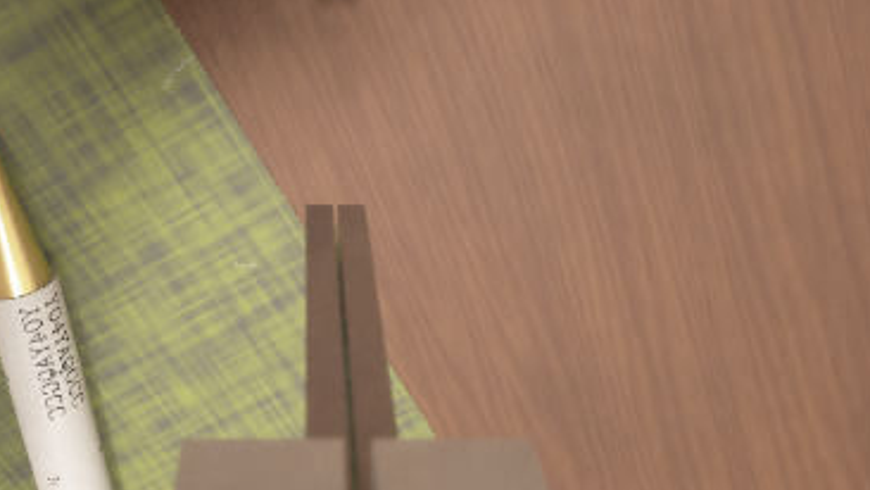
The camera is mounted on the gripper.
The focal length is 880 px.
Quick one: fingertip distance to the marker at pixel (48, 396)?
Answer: 11.3 centimeters
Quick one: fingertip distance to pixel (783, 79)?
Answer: 13.6 centimeters
